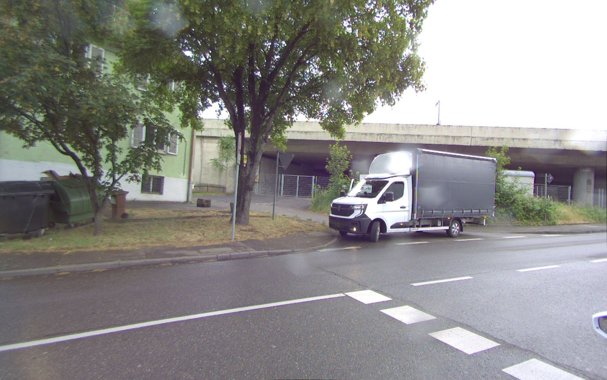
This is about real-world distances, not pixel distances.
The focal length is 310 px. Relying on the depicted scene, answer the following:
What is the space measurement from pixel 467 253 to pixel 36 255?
33.3 ft

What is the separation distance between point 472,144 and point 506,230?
17.3 m

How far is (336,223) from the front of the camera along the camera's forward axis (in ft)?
35.8

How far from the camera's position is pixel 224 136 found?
3159 centimetres

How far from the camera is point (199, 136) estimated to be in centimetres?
3270

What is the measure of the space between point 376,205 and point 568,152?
98.4 feet

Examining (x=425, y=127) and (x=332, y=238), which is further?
(x=425, y=127)

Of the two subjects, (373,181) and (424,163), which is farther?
(373,181)

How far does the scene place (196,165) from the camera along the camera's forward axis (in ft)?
107

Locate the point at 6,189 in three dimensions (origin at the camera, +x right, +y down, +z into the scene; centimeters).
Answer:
(-720, -7, 749)

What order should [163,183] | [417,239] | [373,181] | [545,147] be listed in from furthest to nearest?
[545,147], [163,183], [373,181], [417,239]

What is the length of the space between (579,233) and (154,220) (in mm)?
17966

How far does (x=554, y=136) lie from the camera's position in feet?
90.7

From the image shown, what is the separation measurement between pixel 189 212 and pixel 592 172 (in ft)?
147

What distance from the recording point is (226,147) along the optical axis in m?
32.0

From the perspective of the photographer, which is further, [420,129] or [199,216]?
[420,129]

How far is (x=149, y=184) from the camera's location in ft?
54.6

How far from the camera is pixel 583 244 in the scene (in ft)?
34.7

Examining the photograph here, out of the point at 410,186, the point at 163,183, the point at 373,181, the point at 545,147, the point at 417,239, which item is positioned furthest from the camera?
the point at 545,147

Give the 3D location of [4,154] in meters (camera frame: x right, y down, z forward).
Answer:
(-11.77, -1.42, 12.18)

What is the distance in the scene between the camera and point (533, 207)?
1835 cm

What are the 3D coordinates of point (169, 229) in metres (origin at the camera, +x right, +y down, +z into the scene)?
(-4.24, 1.11, 9.69)

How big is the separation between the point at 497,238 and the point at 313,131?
2137cm
